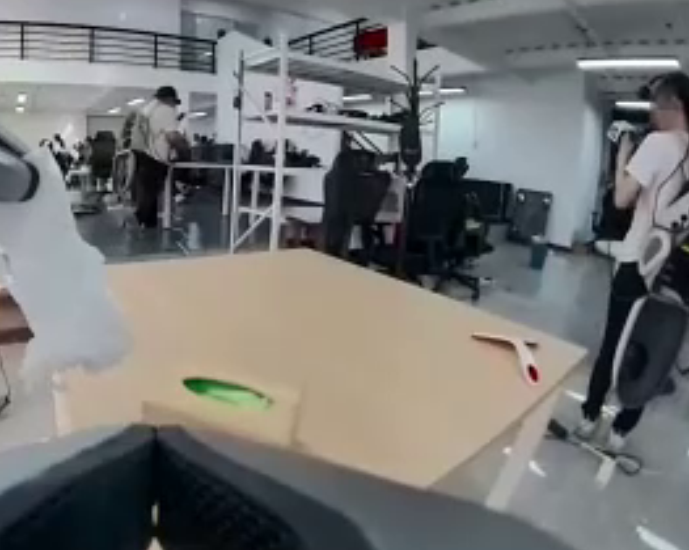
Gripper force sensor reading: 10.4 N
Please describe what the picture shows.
The picture shows a light wooden table bearing a white T-shaped tool and a tan box-like item with a green area on top, in a bright workspace with shelving, black chairs and people standing in the background.
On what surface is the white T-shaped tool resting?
A light wooden tabletop.
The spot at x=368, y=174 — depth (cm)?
254.6
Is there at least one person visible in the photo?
Yes, there is at least one person visible.
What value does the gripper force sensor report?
10.4 N.
